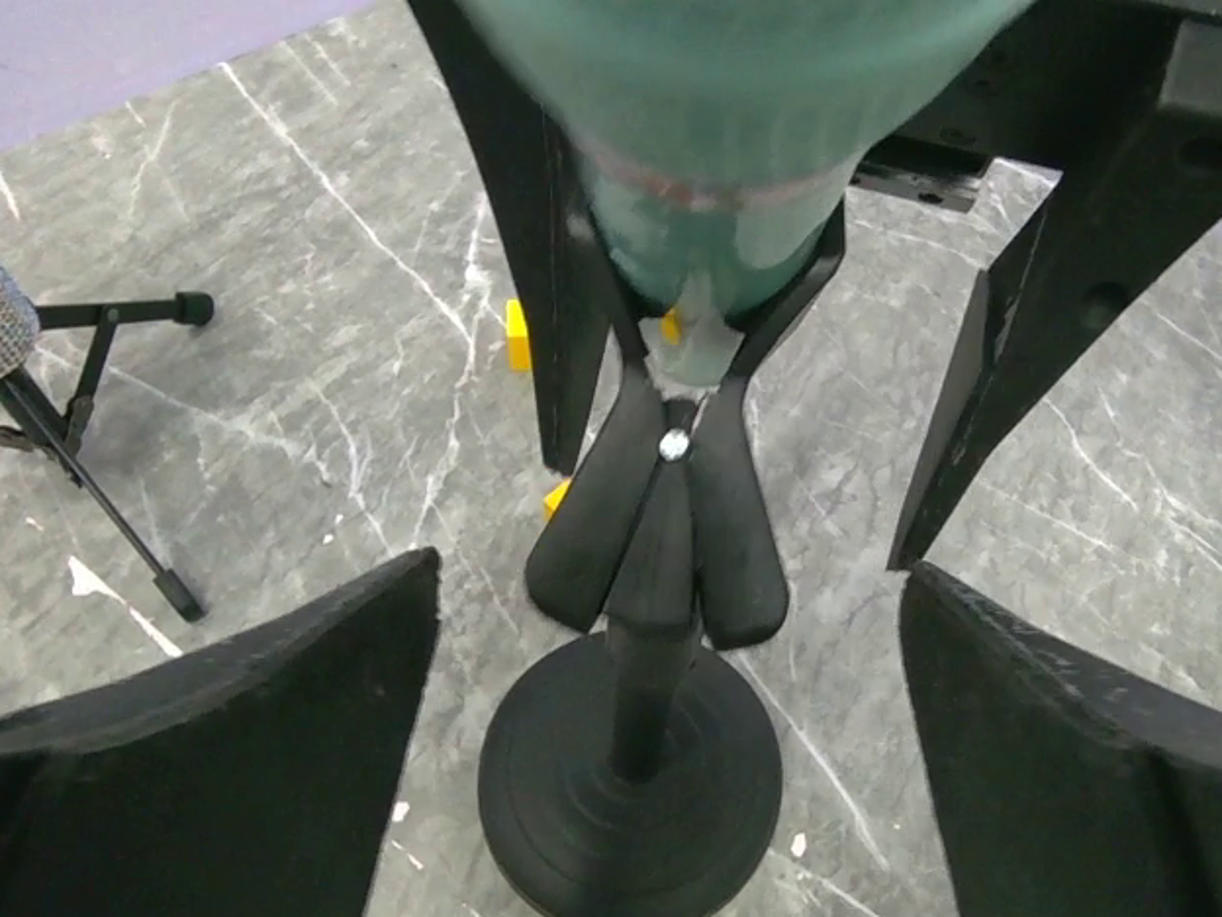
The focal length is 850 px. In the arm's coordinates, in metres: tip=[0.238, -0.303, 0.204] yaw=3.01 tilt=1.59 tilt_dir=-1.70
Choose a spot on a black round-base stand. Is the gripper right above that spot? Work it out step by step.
Black round-base stand: at (627, 853)
Going straight down, the gripper lands at: (668, 574)
Offset right in the image ≈ 0.000 m
Offset up in the image ≈ 0.003 m
Image right, in the arm's axes = (cos(yaw), sin(yaw)) = (cos(3.01), sin(3.01)) = (-0.991, 0.131)
Image up, in the arm's axes = (-sin(yaw), cos(yaw)) = (-0.131, -0.991)
Move = offset right × image right + offset up × image up = 0.000 × (-0.991, 0.131) + 0.003 × (-0.131, -0.991) = (0.000, -0.003) m
Goal = tip + move = (0.238, -0.303) + (0.000, -0.003) = (0.238, -0.306) m
Length of the move = √(0.000² + (-0.003)²) = 0.003 m
Lined up (within 0.02 m)? 0.003 < 0.02, so yes
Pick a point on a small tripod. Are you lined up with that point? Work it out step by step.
Small tripod: at (49, 432)
Going straight down, the gripper lands at: (668, 574)
Offset right in the image ≈ -0.230 m
Offset up in the image ≈ 0.132 m
Image right, in the arm's axes = (cos(yaw), sin(yaw)) = (cos(3.01), sin(3.01)) = (-0.991, 0.131)
Image up, in the arm's axes = (-sin(yaw), cos(yaw)) = (-0.131, -0.991)
Move = offset right × image right + offset up × image up = -0.230 × (-0.991, 0.131) + 0.132 × (-0.131, -0.991) = (0.211, -0.161) m
Goal = tip + move = (0.238, -0.303) + (0.211, -0.161) = (0.449, -0.464) m
Length of the move = √(0.211² + (-0.161)²) = 0.265 m
Lined up (within 0.02 m)? 0.265 ≥ 0.02, so no
